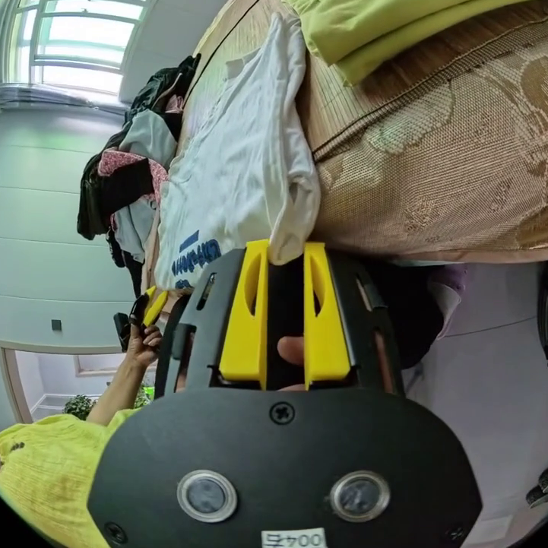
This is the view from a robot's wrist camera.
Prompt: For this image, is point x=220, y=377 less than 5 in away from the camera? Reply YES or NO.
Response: YES

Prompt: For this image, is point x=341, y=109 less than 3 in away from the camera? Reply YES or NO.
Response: NO

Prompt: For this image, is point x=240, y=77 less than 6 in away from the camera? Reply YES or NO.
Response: NO

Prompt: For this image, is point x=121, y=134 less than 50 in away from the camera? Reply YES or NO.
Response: YES

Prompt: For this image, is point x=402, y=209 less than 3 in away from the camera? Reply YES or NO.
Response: NO

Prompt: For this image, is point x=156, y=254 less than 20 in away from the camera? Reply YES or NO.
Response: NO

